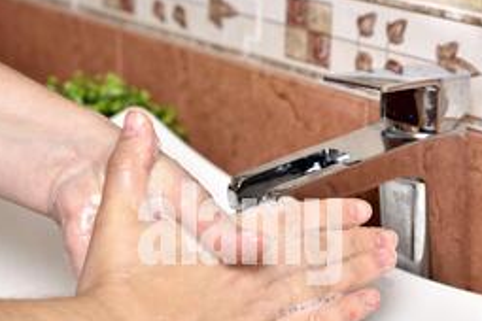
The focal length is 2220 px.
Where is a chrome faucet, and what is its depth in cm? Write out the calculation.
Location: (394, 131)
Edges: (235, 208), (469, 95)
Size in the image = sqrt((469 - 235)^2 + (208 - 95)^2) = 260 px
Physical size: about 15.2 cm
Depth = focal length * physical size / size in the image = 2220 * 15.2 / 260 = 129.8 cm
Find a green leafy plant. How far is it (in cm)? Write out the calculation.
Location: (114, 97)
Edges: (50, 78), (178, 118)
Size in the image = sqrt((178 - 50)^2 + (118 - 78)^2) = 134 px
Physical size: about 9.1 cm
Depth = focal length * physical size / size in the image = 2220 * 9.1 / 134 = 150.8 cm
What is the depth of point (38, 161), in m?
1.240
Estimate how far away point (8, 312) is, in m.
1.044
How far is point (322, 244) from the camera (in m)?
1.172
